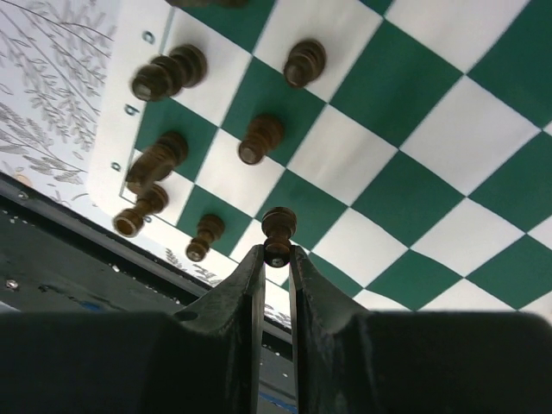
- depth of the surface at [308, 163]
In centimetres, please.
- 16.1cm
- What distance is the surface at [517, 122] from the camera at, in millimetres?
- 130mm
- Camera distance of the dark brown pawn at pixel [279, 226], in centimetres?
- 14.9cm
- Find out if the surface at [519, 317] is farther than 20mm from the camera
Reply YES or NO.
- YES
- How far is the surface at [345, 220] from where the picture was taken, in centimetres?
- 17.4cm
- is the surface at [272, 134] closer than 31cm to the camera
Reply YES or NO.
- YES
